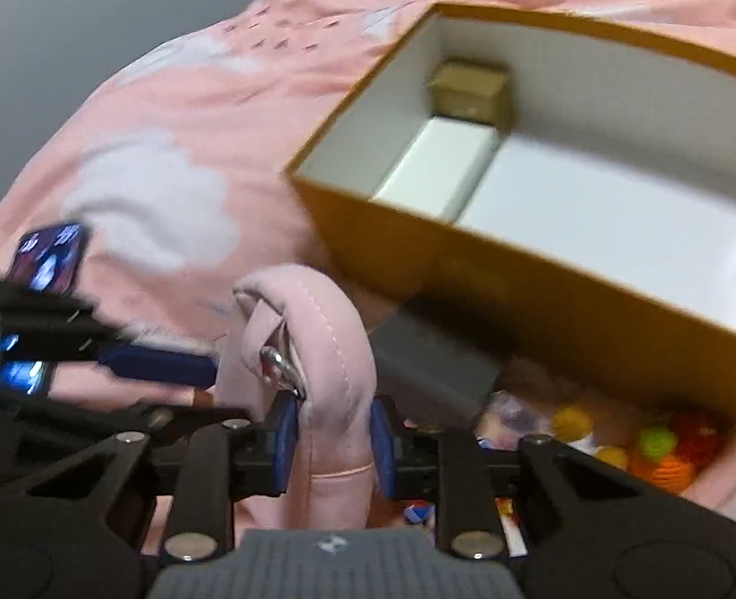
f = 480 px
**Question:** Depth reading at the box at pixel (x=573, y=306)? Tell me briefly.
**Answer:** Looks like 8.7 inches.

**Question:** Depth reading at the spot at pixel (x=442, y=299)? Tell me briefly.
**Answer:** Looks like 11.6 inches.

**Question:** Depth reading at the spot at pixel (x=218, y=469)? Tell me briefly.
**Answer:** Looks like 3.0 inches.

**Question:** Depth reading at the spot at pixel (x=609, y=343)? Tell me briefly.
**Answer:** Looks like 8.9 inches.

